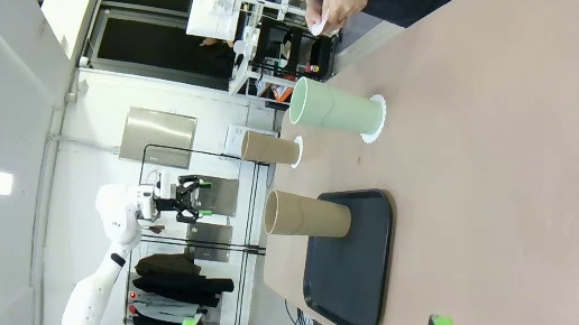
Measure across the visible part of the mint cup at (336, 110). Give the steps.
Physical size ≈ 18.4 cm
Opposite edges: (290, 100), (385, 121)
Size in the image = √((385 − 290)² + (121 − 100)²) = 97 px
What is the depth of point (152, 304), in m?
4.228
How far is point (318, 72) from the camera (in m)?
3.279
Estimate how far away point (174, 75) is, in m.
4.470
